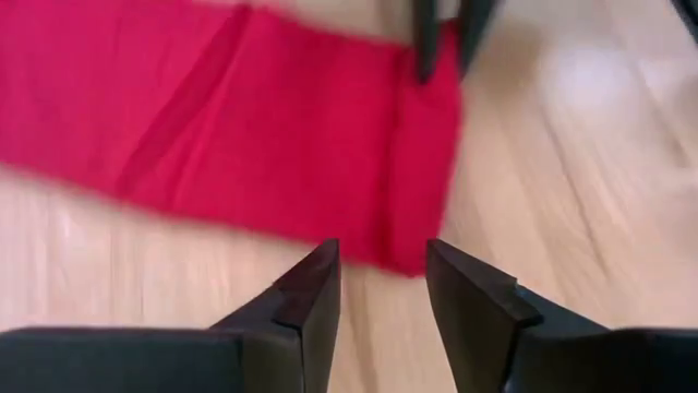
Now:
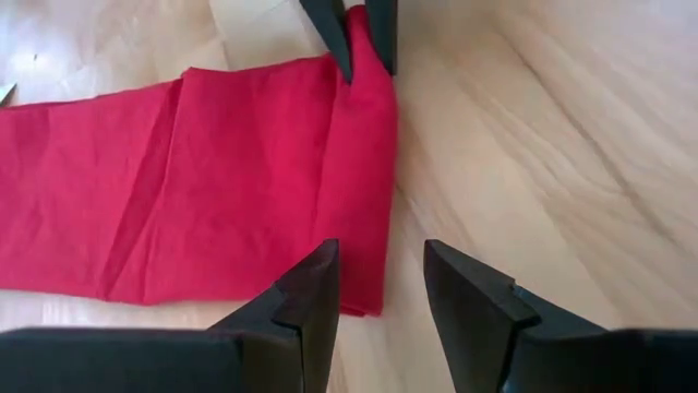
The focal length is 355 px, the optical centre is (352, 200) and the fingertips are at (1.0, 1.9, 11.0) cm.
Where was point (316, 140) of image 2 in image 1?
[381, 118]
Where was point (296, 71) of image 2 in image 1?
[368, 51]
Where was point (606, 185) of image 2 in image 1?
[578, 226]
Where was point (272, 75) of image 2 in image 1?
[344, 46]
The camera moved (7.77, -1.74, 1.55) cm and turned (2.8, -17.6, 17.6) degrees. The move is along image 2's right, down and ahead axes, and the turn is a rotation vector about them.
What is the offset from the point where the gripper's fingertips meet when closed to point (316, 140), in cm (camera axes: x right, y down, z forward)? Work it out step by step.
In image 1: (381, 118)
Lens distortion: small
With the camera's turn undone = (381, 118) rotated by (-2.8, 17.6, -17.6) degrees = (469, 109)
Disparity in x = 469 - 316 = 153 px
Pixels from centre = 469 - 352 = 117 px
Depth = (focal length · move right - pixels from centre · move ahead) / disparity = (355 · 7.77 - 117 · 1.55) / 153 = (2758.35 - 181.35) / 153 = 2577 / 153 = 16.8 cm
Right of the camera = (x - centre x) · depth / focal length = (316 - 352) · 16.8 / 355 = -1.7 cm
Down from the camera = (y - centre y) · depth / focal length = (140 - 200) · 16.8 / 355 = -2.8 cm
From the fingertips = (right, down, depth) - fingertips = (-1.7, -2.8, 16.8) - (1.0, 1.9, 11.0) = (-2.7, -4.7, 5.8) cm
Between the fingers? no
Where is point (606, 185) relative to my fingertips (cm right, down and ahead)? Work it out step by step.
In image 1: (578, 226)
Lens distortion: small
With the camera's turn undone = (578, 226) rotated by (-2.8, 17.6, -17.6) degrees = (774, 142)
Disparity in x = 774 - 606 = 168 px
Pixels from centre = 774 - 352 = 422 px
Depth = (focal length · move right - pixels from centre · move ahead) / disparity = (355 · 7.77 - 422 · 1.55) / 168 = (2758.35 - 654.1) / 168 = 2104.25 / 168 = 12.5 cm
Right of the camera ≈ 9.1 cm
Down from the camera ≈ -0.6 cm
From the fingertips = (right, down, depth) - fingertips = (9.1, -0.6, 12.5) - (1.0, 1.9, 11.0) = (8.1, -2.5, 1.5) cm
Between the fingers? no
